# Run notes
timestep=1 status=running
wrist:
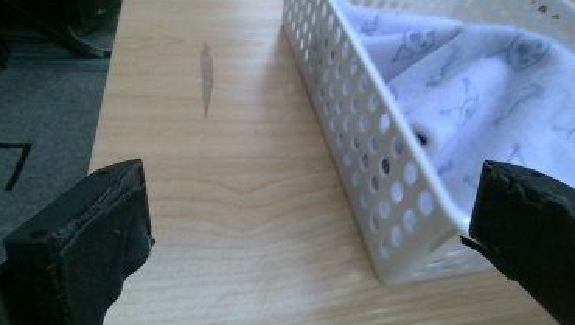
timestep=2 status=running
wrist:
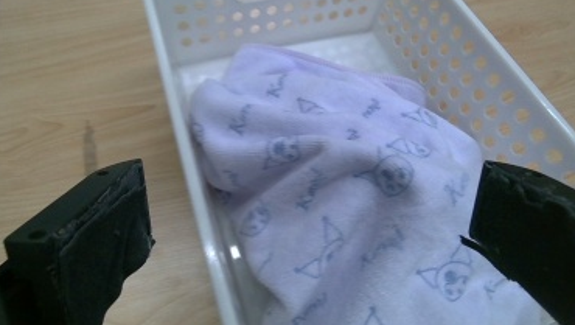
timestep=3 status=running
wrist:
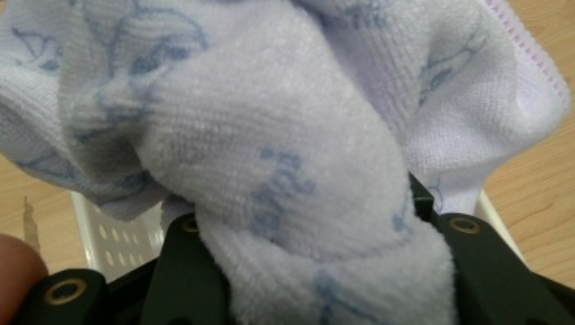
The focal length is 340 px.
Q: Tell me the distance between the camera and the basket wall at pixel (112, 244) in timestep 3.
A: 7.2 inches
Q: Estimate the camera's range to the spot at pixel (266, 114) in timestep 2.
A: 7.5 inches
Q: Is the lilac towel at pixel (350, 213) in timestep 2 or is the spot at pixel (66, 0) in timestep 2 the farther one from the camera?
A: The spot at pixel (66, 0) in timestep 2
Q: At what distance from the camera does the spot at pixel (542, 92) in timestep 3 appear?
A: 4.2 inches
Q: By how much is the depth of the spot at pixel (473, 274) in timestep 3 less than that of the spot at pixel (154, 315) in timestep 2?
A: 5.4 inches
